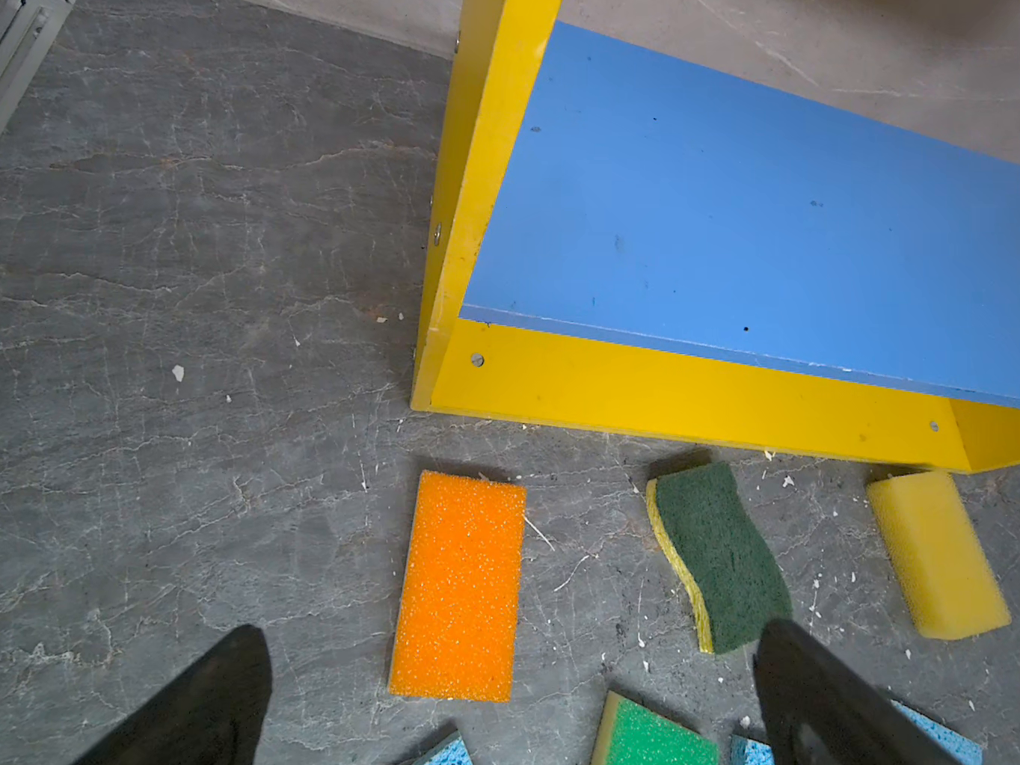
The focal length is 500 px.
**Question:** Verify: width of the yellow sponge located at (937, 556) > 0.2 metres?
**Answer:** Nope

